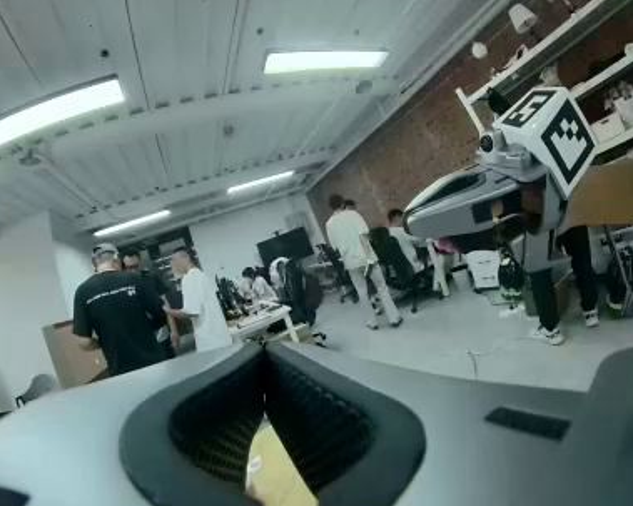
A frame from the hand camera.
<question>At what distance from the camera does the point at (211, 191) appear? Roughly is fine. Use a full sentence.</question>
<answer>The range from the camera to the point at (211, 191) is 385 cm.</answer>
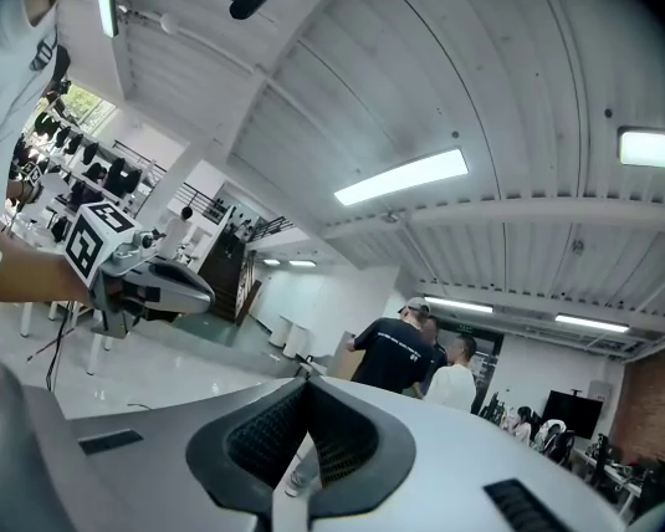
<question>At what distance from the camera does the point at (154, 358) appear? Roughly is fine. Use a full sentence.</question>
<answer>The range from the camera to the point at (154, 358) is 147 cm.</answer>
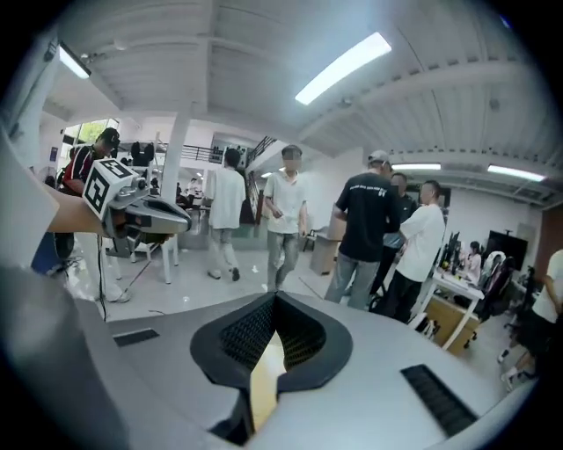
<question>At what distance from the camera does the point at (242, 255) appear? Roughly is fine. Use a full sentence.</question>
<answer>The range from the camera to the point at (242, 255) is 268 cm.</answer>
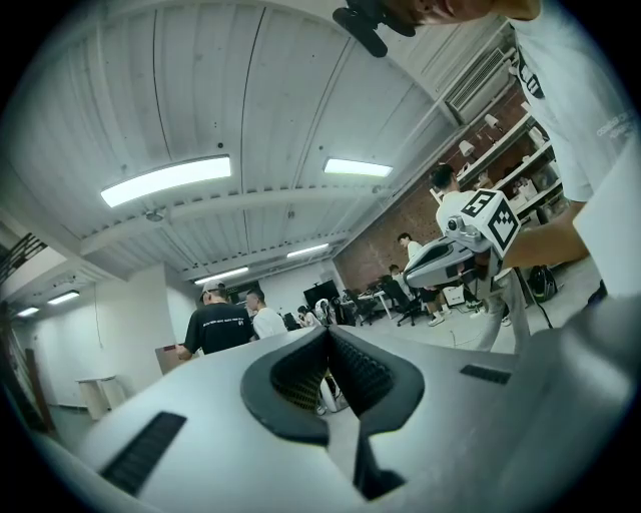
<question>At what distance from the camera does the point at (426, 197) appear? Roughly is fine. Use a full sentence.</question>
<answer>The range from the camera to the point at (426, 197) is 274 cm.</answer>
